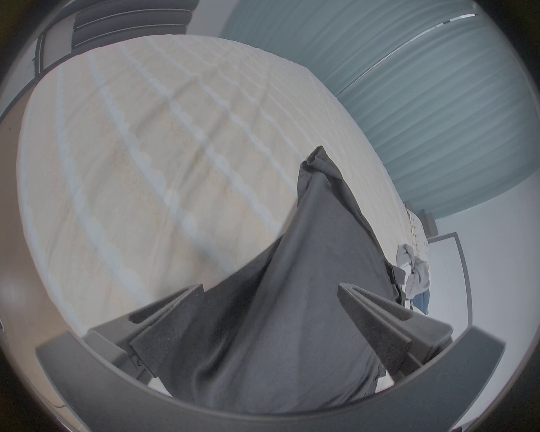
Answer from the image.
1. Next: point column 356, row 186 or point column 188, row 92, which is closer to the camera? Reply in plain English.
For point column 356, row 186 versus point column 188, row 92, closer to the camera is point column 188, row 92.
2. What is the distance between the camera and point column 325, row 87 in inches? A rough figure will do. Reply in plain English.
Looking through the camera, point column 325, row 87 is about 32 inches away.
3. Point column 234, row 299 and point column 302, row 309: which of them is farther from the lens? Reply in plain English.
Between point column 302, row 309 and point column 234, row 299, the one that lies farther from the camera is point column 302, row 309.
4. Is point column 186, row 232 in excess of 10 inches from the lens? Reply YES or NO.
NO
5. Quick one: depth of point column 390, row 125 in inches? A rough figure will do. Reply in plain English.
The distance between the lens and point column 390, row 125 is 37 inches.
